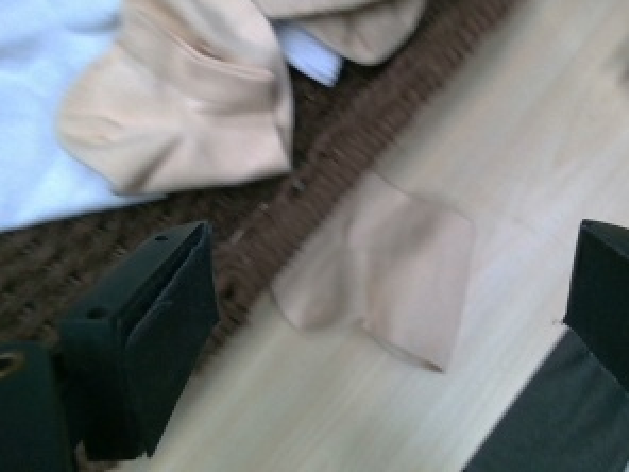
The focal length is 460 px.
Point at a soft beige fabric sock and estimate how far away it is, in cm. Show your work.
Location: (175, 120)
Edge pixels: (81, 77), (287, 77)
Apparent size = 287 − 81 = 206 px
Actual size ≈ 9.1 cm
Depth = focal length × actual size / apparent size = 460 × 9.1 / 206 = 20.3 cm
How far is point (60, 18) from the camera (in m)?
0.206
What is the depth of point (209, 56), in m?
0.207
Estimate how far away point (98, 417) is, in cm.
6.6
